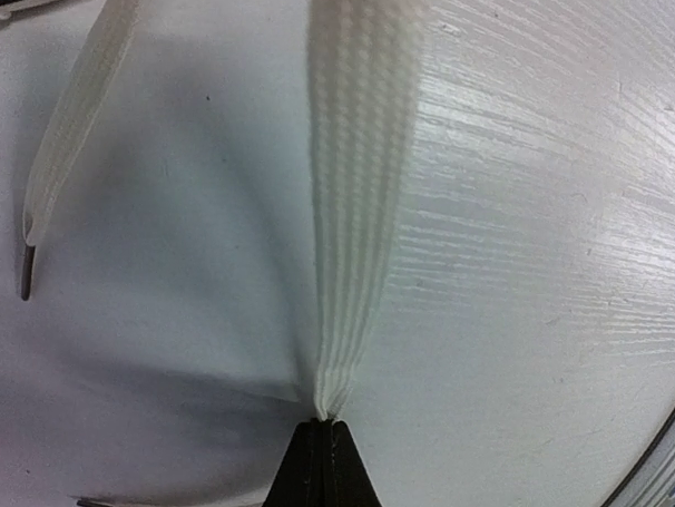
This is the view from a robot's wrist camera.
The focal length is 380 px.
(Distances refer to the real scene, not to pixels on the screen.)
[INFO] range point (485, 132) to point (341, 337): 6 cm.
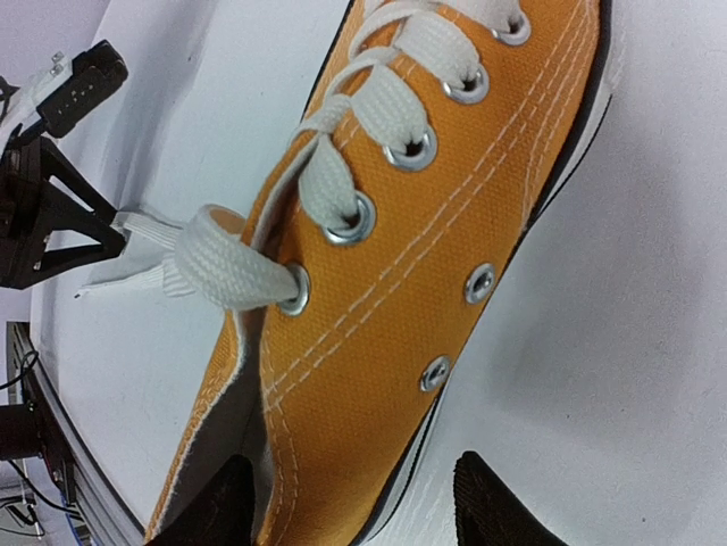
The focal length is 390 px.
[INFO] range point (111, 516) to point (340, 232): 34 cm.
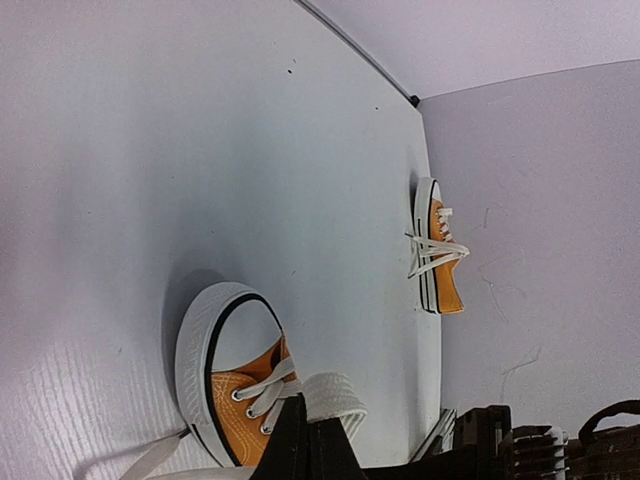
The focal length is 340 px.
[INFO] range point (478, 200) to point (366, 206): 38 cm.
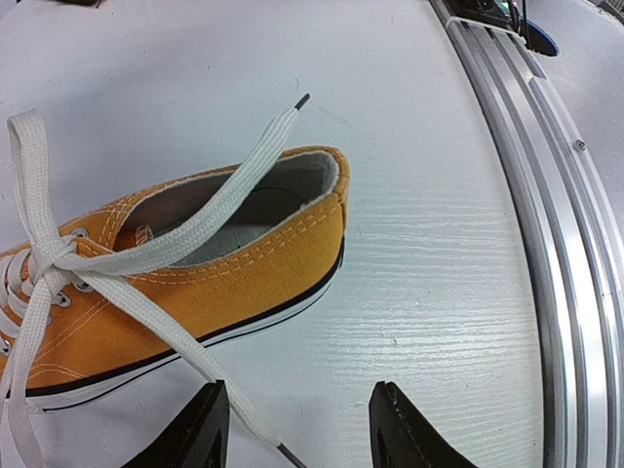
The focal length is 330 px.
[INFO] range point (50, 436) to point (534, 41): 55 cm.
